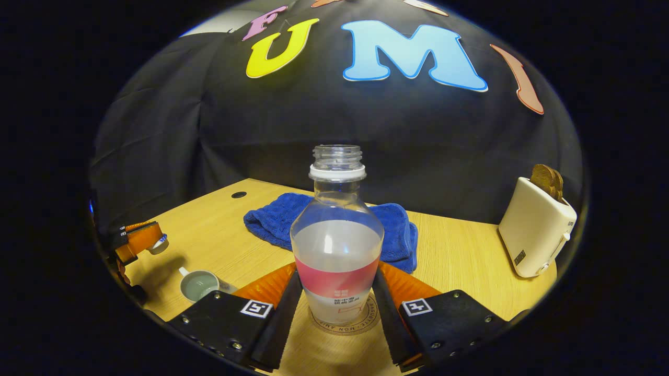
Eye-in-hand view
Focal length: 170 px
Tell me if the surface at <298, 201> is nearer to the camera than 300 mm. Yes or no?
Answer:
no
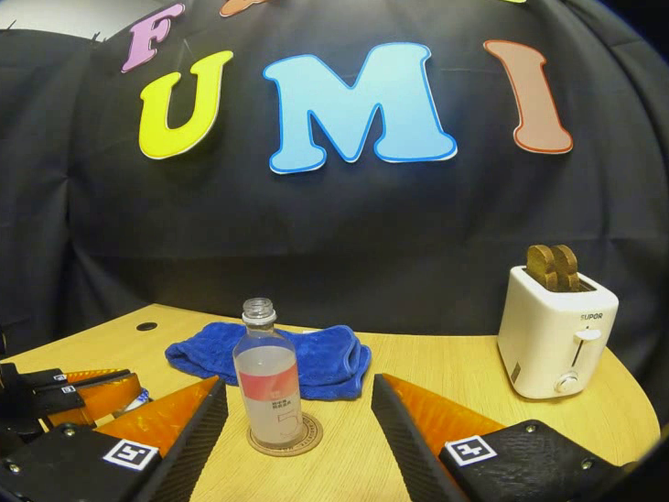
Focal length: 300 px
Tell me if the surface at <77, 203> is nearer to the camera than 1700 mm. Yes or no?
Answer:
yes
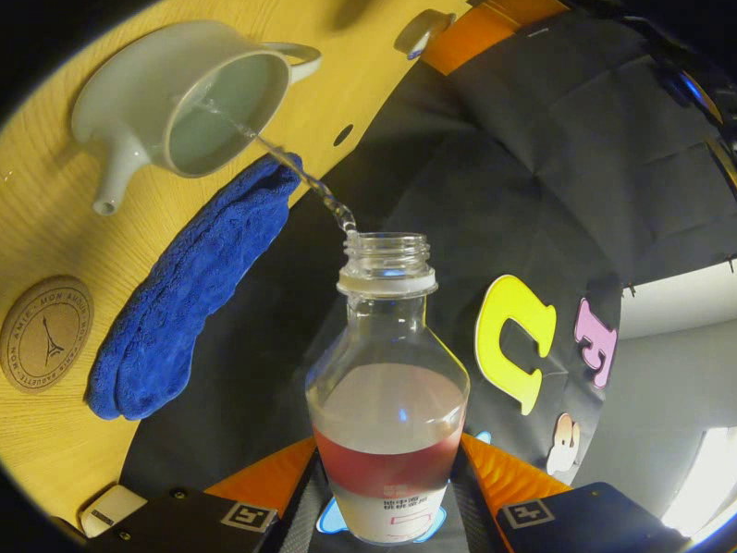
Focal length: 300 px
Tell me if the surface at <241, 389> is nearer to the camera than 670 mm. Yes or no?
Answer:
yes
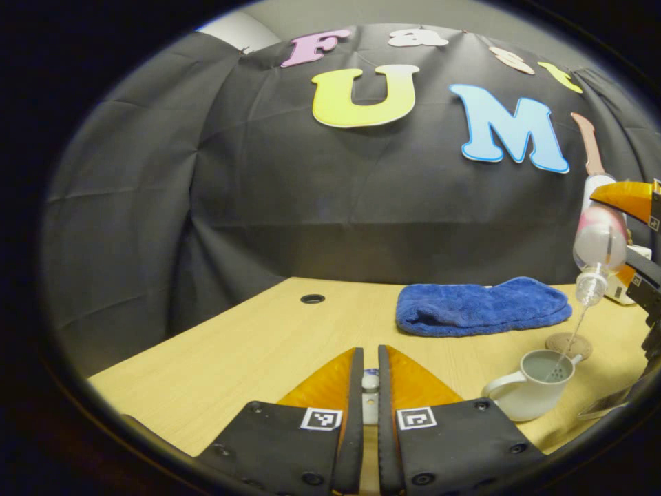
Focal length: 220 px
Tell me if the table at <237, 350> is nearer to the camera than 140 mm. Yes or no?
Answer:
no
